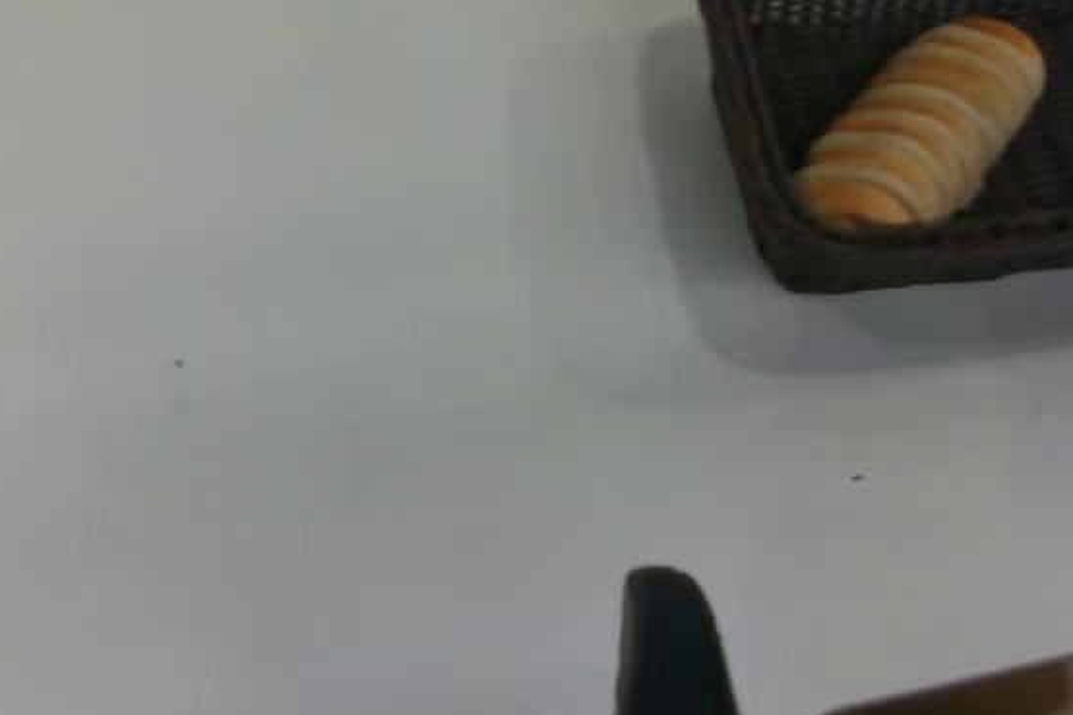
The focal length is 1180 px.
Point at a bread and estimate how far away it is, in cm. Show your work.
Position in the image: (920, 119)
Edges: (872, 82), (982, 183)
Size in the image = sqrt((982 - 872)^2 + (183 - 82)^2) = 149 px
True size ≈ 6.4 cm
Distance from the camera = focal length * true size / size in the image = 1180 * 6.4 / 149 = 50.7 cm
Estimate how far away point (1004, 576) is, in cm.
48.5
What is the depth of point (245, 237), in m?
0.558
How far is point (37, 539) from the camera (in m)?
0.499
